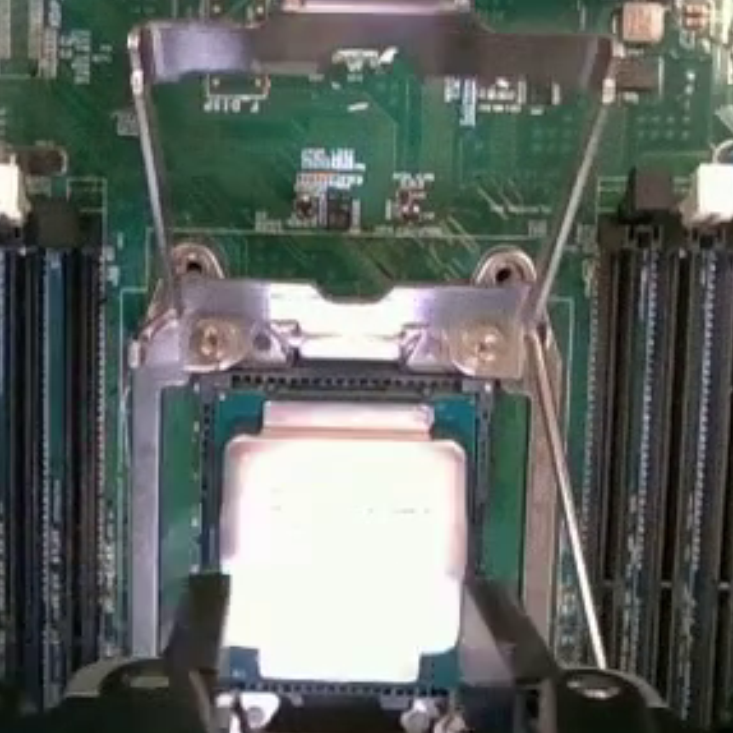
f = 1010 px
- How wide is the cpu, for grasping purposes (m)?
- 0.043 m
- Distance, the cpu seen at (343,527) to the motherboard socket seen at (333,330) (m)?
- 0.035 m
